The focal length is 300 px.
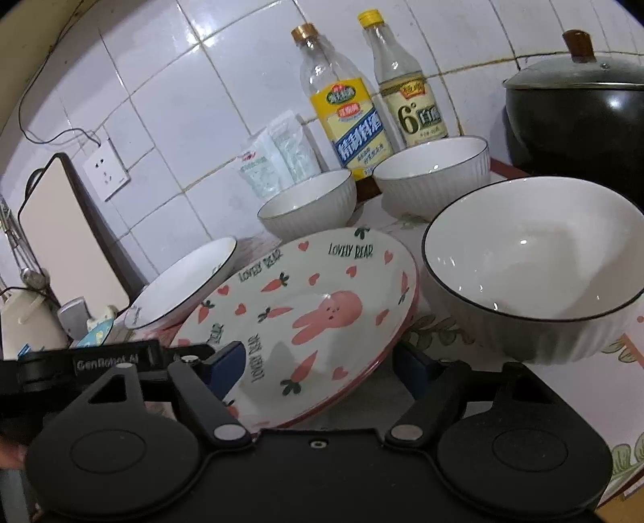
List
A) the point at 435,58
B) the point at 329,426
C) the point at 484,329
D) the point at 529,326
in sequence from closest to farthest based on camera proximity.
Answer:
the point at 529,326, the point at 484,329, the point at 329,426, the point at 435,58

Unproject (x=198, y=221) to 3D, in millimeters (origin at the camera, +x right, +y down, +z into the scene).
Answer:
(-213, -102, 496)

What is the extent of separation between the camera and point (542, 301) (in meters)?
0.139

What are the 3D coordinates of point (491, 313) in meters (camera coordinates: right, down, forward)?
(0.057, 0.011, 0.087)

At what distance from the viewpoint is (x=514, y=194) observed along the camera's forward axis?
146mm

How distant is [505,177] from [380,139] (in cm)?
16.7

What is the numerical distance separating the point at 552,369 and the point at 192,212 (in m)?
0.530

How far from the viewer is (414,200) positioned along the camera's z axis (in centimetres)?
25.2

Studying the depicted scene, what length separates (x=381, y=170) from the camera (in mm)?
301

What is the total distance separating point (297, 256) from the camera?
286 mm

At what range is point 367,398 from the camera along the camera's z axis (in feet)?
0.492

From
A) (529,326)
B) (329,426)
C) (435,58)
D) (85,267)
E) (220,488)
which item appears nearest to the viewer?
(220,488)

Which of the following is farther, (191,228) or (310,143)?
(191,228)

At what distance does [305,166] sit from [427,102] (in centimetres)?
19.4

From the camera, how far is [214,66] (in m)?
0.356

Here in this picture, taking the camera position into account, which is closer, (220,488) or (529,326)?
(220,488)

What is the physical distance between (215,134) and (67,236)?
397mm

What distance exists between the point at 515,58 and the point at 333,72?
323 mm

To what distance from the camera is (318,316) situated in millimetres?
221

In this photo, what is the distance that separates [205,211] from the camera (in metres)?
0.487

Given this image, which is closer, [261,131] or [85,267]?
[261,131]

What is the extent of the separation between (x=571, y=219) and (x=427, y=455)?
0.520 feet

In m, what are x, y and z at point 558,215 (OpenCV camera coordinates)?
(0.140, -0.037, 0.131)
